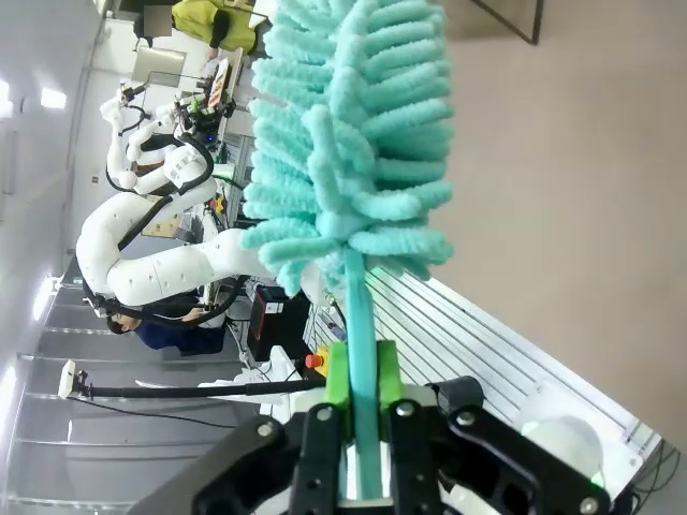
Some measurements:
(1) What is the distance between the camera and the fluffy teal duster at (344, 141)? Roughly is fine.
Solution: 4 inches
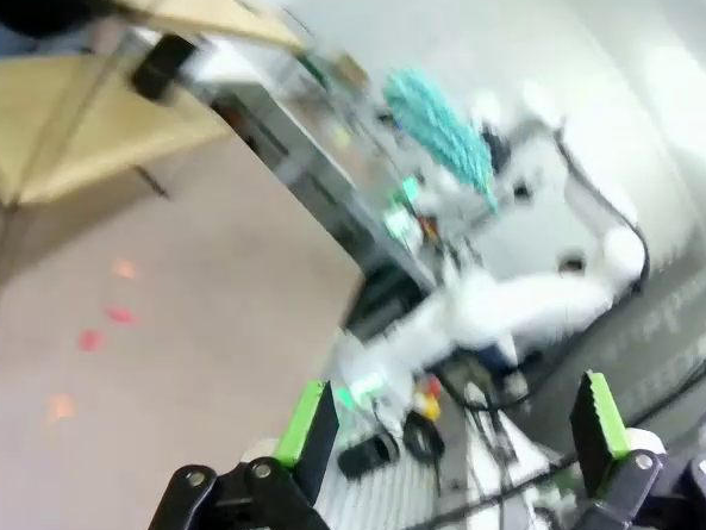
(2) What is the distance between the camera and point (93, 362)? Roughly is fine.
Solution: 18 inches
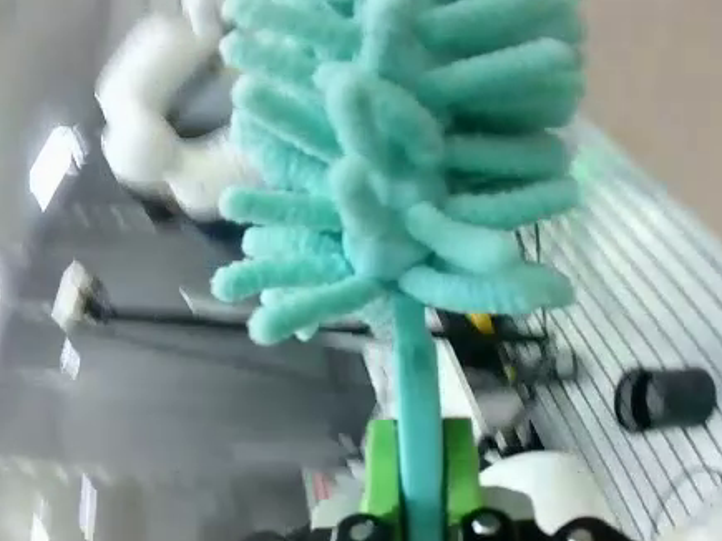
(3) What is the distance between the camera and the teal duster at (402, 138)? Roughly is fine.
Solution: 4 inches
